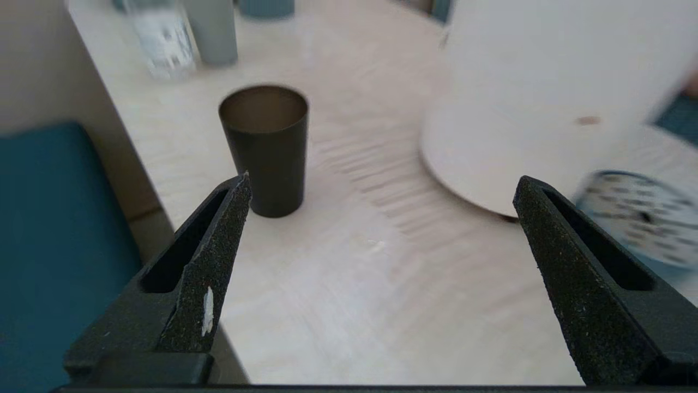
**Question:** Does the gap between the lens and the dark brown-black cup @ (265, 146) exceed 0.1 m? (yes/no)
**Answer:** Yes

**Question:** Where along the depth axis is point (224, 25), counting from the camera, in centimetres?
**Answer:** 55.2 cm or so.

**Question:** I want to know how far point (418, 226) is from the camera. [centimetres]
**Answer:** 37.5 cm, roughly.

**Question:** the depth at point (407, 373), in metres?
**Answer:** It's 0.269 m away.

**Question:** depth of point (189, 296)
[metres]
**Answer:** I'd say 0.079 m.

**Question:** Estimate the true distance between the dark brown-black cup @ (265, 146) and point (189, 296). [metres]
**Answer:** Looks like 0.231 m.

